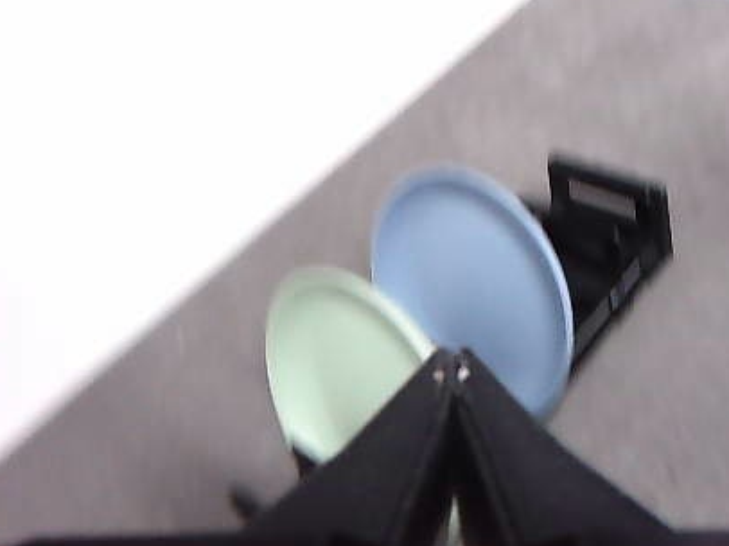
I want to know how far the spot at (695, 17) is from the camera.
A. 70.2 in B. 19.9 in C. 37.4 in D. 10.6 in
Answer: C.
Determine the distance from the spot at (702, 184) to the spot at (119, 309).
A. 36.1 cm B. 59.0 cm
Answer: B.
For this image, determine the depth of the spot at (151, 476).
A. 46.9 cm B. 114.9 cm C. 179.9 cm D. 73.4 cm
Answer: D.
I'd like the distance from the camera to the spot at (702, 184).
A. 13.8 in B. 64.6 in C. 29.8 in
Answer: C.
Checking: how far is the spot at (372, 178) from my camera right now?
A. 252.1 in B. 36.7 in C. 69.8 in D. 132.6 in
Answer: B.
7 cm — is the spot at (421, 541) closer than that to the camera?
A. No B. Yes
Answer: A.
